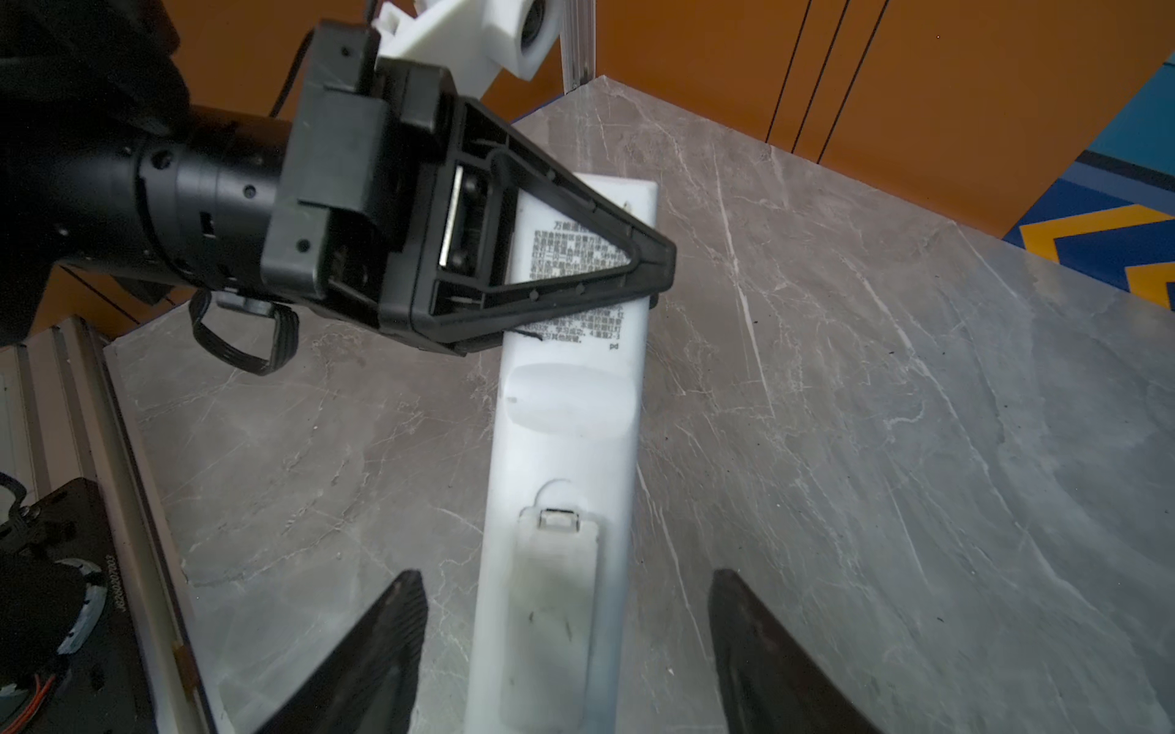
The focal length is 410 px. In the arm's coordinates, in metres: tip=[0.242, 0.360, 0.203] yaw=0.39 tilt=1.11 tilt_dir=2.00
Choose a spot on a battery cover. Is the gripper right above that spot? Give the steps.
Battery cover: pixel (552, 604)
Spot straight below the gripper: (577, 612)
Gap right in the picture: about -0.007 m
Gap up in the picture: about 0.002 m
Picture right, in the arm's axes = (cos(yaw), sin(yaw)) = (cos(0.39), sin(0.39)) = (0.925, 0.380)
Picture up, in the arm's axes = (-sin(yaw), cos(yaw)) = (-0.380, 0.925)
Move = gap right * picture right + gap up * picture up = -0.007 * (0.925, 0.380) + 0.002 * (-0.380, 0.925) = (-0.007, -0.001) m
New position = tip + move = (0.242, 0.360) + (-0.007, -0.001) = (0.235, 0.359) m
Length of the move = sqrt((-0.007)^2 + (-0.001)^2) = 0.007 m
Lined up (within 0.02 m)? 0.007 < 0.02, so yes
